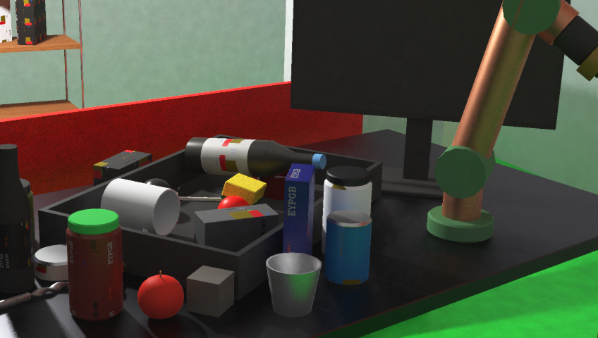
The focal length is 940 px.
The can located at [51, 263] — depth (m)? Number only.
1.50
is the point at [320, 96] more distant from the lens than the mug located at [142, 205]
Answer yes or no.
yes
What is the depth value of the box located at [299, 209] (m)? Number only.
1.48
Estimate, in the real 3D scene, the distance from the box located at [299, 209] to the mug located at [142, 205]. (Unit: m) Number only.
0.33
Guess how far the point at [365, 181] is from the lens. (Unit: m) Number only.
1.60
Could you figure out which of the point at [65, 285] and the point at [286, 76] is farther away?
point at [286, 76]
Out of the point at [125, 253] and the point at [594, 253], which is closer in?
point at [125, 253]
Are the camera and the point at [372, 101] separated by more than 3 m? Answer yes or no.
no
